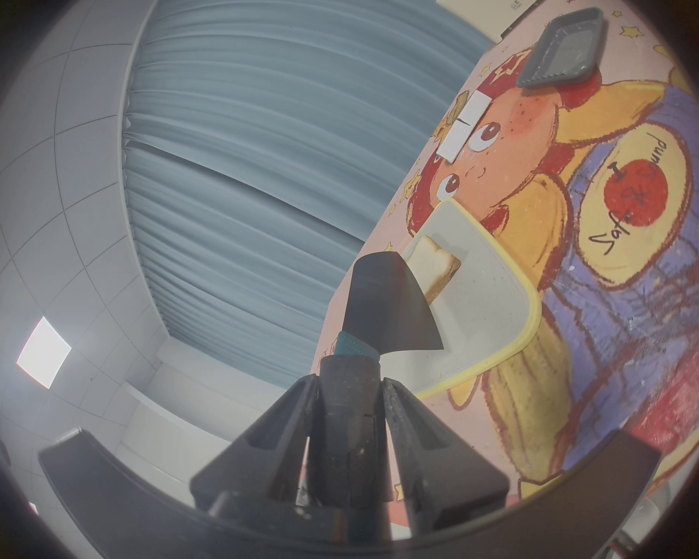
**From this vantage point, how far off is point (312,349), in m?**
around 2.005 m

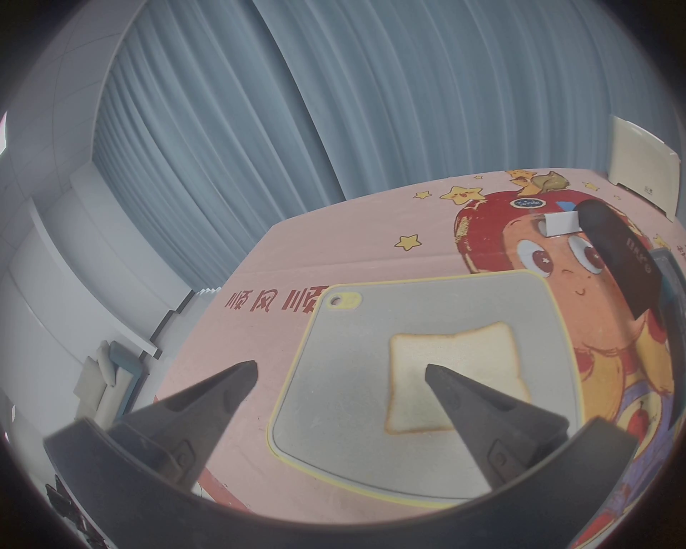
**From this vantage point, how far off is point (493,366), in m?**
around 0.101 m

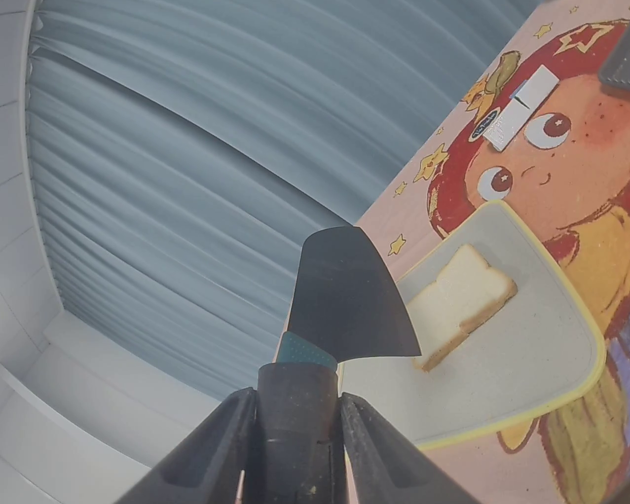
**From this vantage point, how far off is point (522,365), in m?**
around 0.126 m

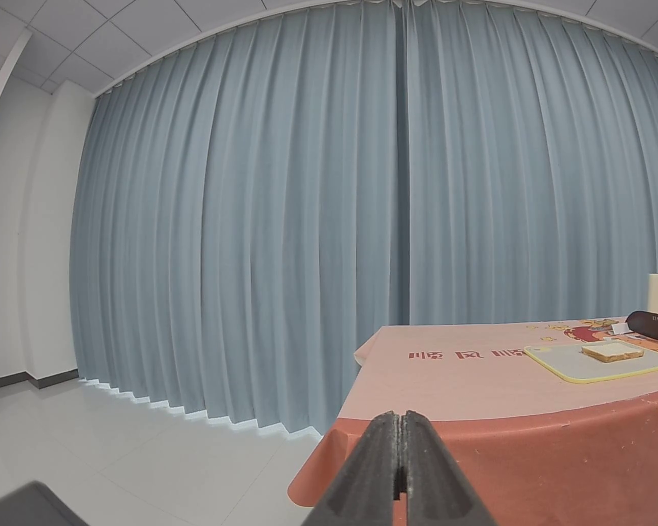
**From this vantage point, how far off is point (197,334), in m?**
around 1.568 m

